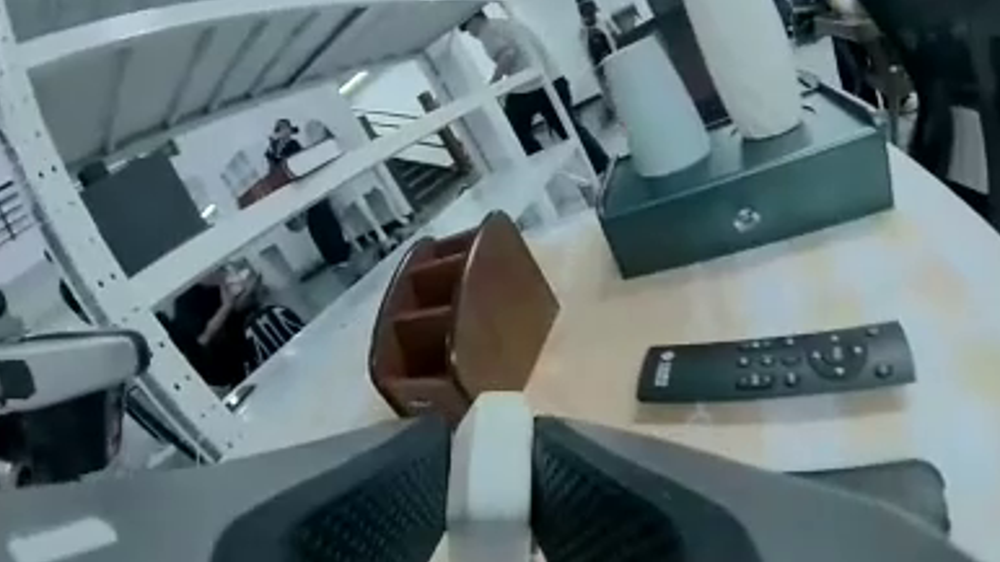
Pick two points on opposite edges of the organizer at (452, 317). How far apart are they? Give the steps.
Physical size ≈ 17.5 cm
Edges: (368, 362), (547, 280)
Size in the image = sqrt((547 - 368)^2 + (362 - 280)^2) = 197 px
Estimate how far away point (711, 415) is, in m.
0.20
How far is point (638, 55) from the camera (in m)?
0.33
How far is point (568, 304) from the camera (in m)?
0.38
